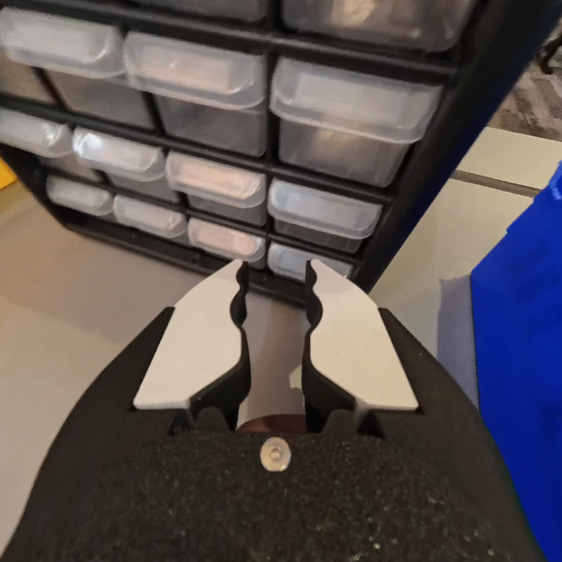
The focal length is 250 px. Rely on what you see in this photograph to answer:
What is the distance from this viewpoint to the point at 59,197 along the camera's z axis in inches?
7.36

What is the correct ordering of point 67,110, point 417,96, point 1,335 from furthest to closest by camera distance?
point 1,335
point 67,110
point 417,96

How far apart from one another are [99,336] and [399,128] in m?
0.218

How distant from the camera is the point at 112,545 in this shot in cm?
3.8

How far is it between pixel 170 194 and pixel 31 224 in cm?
18.2

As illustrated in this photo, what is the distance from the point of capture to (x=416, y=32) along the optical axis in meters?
0.072

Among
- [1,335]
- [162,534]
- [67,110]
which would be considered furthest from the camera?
[1,335]

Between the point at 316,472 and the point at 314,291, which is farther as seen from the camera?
the point at 314,291

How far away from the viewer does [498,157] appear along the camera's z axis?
35.7 cm

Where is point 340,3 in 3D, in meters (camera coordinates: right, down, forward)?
(0.017, -0.080, 0.072)

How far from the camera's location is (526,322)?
0.496 feet

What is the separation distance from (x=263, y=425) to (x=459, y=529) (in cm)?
13.2

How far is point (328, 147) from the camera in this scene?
0.345 ft

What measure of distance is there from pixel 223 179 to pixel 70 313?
164mm

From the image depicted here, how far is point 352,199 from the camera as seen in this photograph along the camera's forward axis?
0.391ft

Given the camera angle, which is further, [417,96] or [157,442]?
[417,96]

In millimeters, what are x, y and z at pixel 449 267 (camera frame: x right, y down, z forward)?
(161, -13, 239)

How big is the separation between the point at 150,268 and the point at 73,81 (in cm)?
13.0

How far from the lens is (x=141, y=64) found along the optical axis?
9.4 centimetres

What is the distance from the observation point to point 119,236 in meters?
0.210

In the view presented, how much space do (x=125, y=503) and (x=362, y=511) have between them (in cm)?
4.0

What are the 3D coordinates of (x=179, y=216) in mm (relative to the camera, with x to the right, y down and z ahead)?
(-70, -45, 172)

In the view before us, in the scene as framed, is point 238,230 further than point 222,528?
Yes
